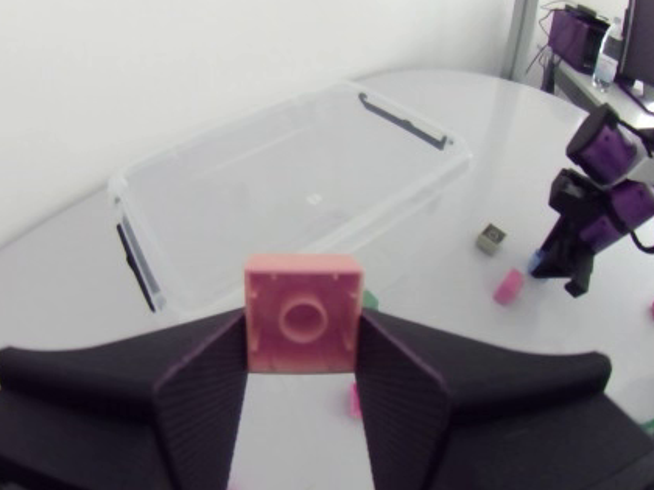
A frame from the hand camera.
what depth is the surface at (450, 17) at
Answer in cm. Reply in plain English.
It's 86.3 cm away.
what depth is the surface at (98, 35) at
Answer in cm. Reply in plain English.
It's 36.8 cm away.
what depth is the surface at (10, 199) at
Answer in cm. Reply in plain English.
It's 40.8 cm away.
what depth is the surface at (396, 63) at
Answer in cm. Reply in plain English.
It's 83.9 cm away.
what depth is the surface at (170, 25) at
Answer in cm. Reply in plain English.
It's 43.7 cm away.
what depth is the surface at (271, 469) at
Answer in cm. Reply in plain English.
It's 27.4 cm away.
Give me the depth of the surface at (195, 41). Answer in cm. Reply in plain English.
Around 48.4 cm.
